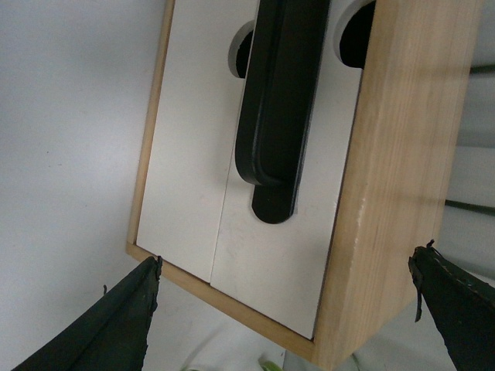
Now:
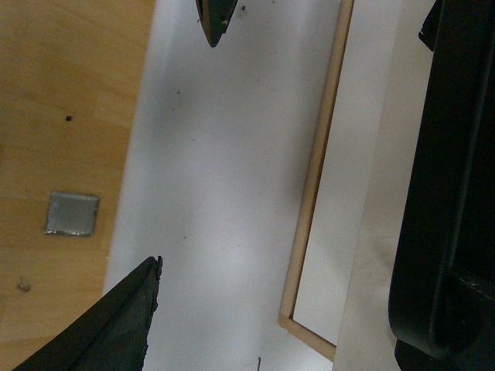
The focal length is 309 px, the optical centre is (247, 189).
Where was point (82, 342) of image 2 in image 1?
on the gripper
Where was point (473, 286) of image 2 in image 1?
on the gripper
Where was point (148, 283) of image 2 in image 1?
on the gripper
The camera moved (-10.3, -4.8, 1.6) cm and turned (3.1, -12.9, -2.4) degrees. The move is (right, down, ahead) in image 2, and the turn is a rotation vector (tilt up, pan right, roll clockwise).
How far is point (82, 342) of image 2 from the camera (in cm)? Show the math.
Match in image 1: it moves with the camera, so can't triangulate
Depth by eye ~ 6.5 cm
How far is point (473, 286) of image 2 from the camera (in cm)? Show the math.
Match in image 1: it moves with the camera, so can't triangulate
Depth by eye ~ 7.7 cm
